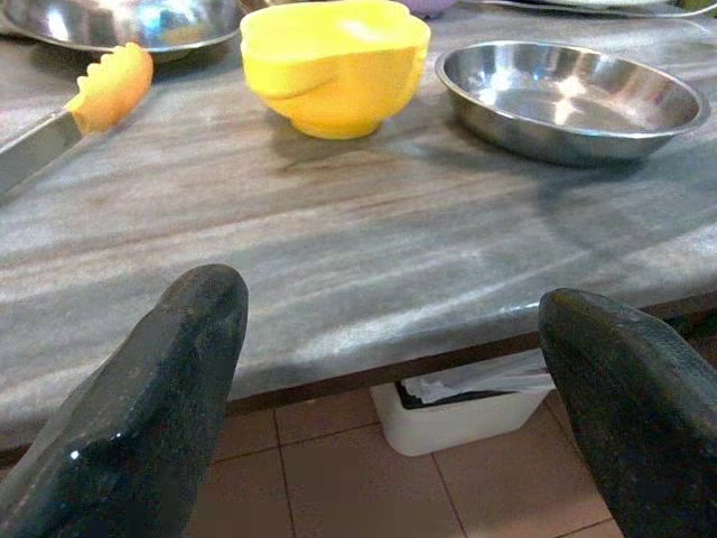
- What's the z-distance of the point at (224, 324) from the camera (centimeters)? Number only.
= 8
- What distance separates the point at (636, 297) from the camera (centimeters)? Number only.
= 18
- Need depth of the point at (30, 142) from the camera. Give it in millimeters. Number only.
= 203
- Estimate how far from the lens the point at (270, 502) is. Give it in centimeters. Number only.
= 79
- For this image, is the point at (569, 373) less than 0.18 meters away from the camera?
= Yes.
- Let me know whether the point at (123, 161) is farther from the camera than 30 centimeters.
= No.
